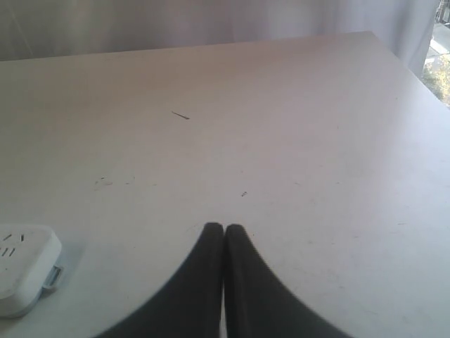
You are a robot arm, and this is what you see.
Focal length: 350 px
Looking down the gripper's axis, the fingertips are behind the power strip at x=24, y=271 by 10.1 centimeters.
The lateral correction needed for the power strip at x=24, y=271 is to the left.
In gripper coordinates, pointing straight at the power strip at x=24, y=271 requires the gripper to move down.
